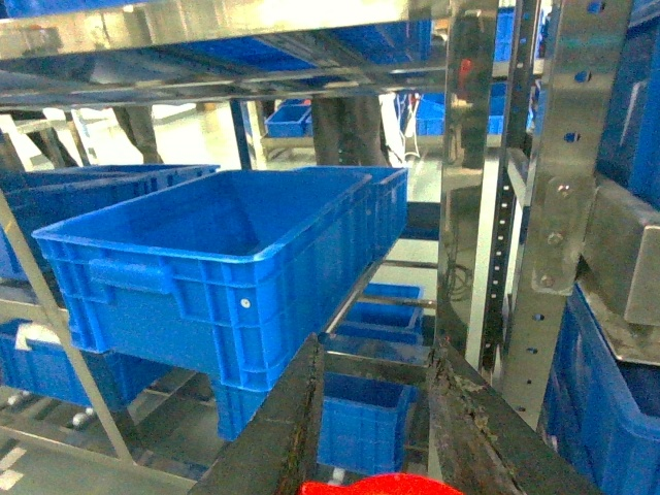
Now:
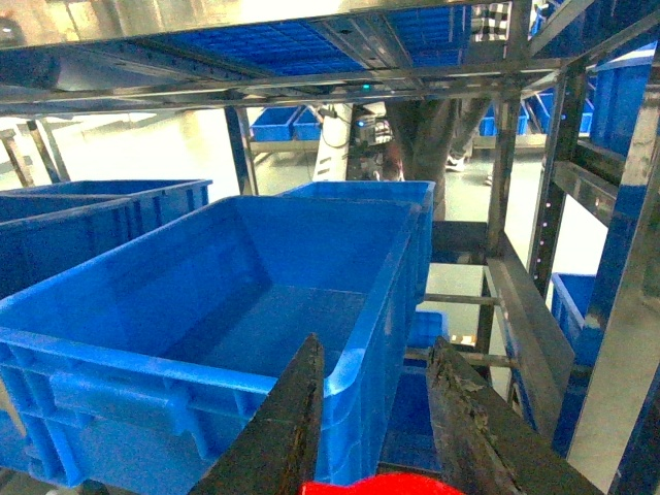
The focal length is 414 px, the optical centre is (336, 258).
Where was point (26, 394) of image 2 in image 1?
[72, 280]
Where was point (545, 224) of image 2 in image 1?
[504, 204]
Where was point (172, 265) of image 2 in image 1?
[176, 217]
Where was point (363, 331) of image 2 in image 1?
[287, 237]
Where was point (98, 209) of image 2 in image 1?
[121, 181]
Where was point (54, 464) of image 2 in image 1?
[88, 336]
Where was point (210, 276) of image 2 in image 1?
[207, 232]
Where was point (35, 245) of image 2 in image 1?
[73, 205]
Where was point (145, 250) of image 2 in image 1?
[155, 202]
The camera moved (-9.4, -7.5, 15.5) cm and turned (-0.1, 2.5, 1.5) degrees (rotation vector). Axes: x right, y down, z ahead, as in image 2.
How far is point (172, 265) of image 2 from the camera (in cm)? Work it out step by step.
Same point in image 1: (176, 217)
Lens distortion: small
Without the rotation = (176, 217) rotated by (0.1, -2.5, -1.5) degrees = (154, 220)
Parallax in y = 220 - 265 = -45 px
Pixels from centre = 220 - 258 = -38 px
Depth = (focal length * move down - pixels from centre * move ahead) / parallax = (414 * (-7.5) - (-38) * 15.5) / (-45) = (-3105 - (-589)) / (-45) = -2516 / (-45) = 55.9 cm
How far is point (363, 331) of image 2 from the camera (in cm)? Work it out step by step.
Same point in image 1: (287, 237)
Lens distortion: small
Without the rotation = (287, 237) rotated by (0.1, -2.5, -1.5) degrees = (268, 238)
Parallax in x = 268 - 363 = -95 px
Pixels from centre = 268 - 336 = -68 px
Depth = (focal length * move right - pixels from centre * move ahead) / parallax = (414 * (-9.4) - (-68) * 15.5) / (-95) = (-3891.6 - (-1054)) / (-95) = -2837.6 / (-95) = 29.9 cm
